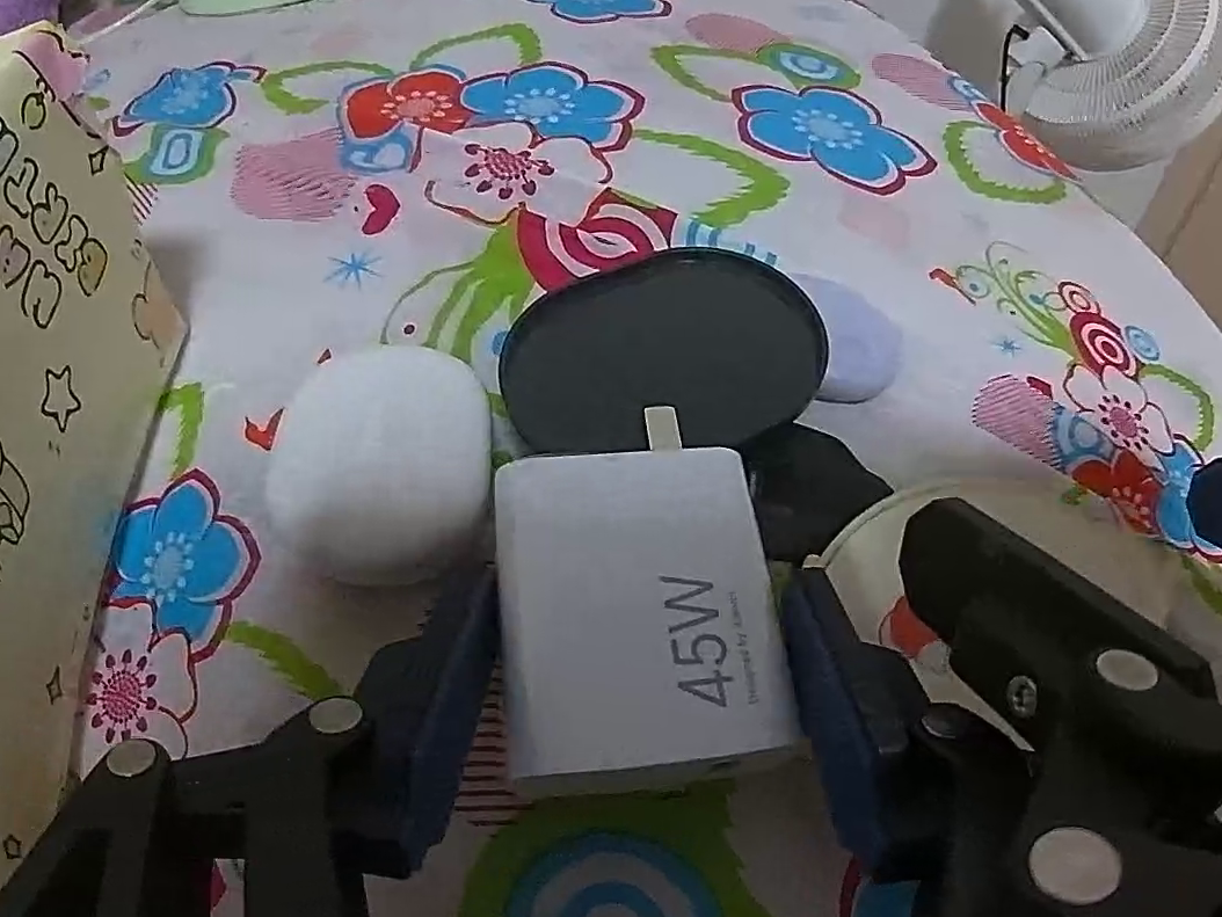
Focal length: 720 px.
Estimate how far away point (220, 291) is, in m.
0.181
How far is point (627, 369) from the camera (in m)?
0.151
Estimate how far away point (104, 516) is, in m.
0.123
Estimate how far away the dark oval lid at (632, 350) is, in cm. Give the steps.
Actual size ≈ 7.4 cm
Edge pixels: (500, 355), (829, 345)
Size in pixels = √((829 − 500)² + (355 − 345)²) = 329 px
Depth = focal length × actual size ÷ size in pixels = 720 × 7.4 ÷ 329 = 16.2 cm
